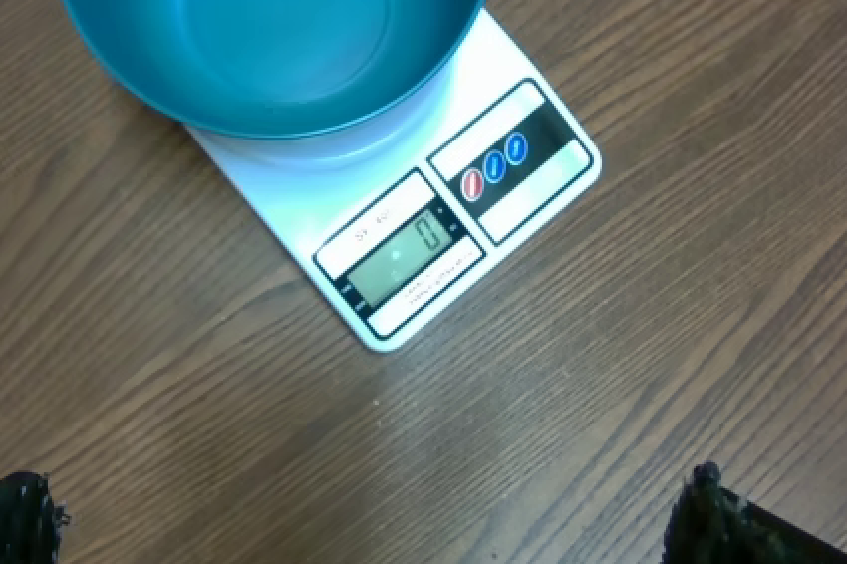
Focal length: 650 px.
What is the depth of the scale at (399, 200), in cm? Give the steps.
Real size ≈ 15.1 cm
Edge pixels: (285, 245), (521, 52)
Size in pixels = √((521 - 285)² + (245 - 52)²) = 305 px
Depth = focal length · real size / size in pixels = 650 · 15.1 / 305 = 32.2 cm
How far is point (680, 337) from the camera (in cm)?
33.5
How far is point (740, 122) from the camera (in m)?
0.345
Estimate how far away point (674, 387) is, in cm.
33.3
